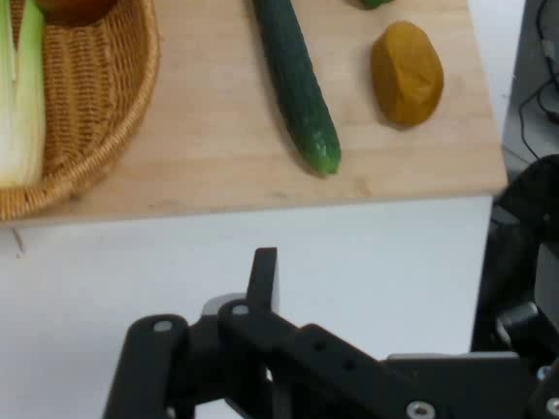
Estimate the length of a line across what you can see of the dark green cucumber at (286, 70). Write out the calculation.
Actual size ≈ 3.6 cm
Endpoints: (272, 75), (310, 62)
Apparent size = sqrt((310 - 272)^2 + (75 - 62)^2) = 40 px
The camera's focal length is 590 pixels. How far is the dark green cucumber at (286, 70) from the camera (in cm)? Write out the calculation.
Depth = focal length * actual size / apparent size = 590 * 3.6 / 40 = 53.1 cm
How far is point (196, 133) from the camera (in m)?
0.521
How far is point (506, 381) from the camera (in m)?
0.111
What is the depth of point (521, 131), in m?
1.552
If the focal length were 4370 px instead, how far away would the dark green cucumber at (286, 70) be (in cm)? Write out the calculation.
Depth = focal length * actual size / apparent size = 4370 * 3.6 / 40 = 393.3 cm
